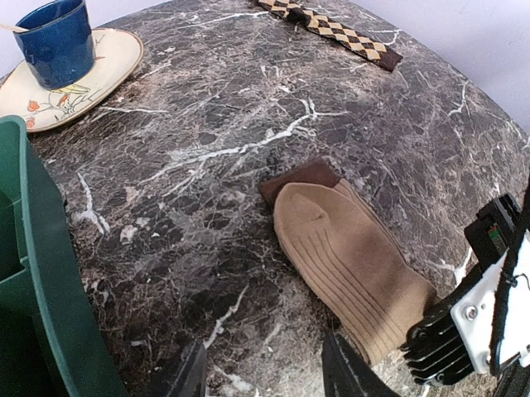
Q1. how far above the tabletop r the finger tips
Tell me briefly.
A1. The drop is 95 millimeters.

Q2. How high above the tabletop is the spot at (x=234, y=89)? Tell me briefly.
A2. It's 0 millimeters up.

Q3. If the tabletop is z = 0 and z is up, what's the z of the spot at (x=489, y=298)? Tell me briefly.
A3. It's 110 millimeters up.

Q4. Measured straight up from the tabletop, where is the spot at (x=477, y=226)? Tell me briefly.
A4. Its height is 96 millimeters.

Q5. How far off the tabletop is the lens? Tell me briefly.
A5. The camera is at 198 millimeters.

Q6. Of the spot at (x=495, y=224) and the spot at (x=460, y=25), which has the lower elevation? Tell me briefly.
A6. The spot at (x=460, y=25) is lower.

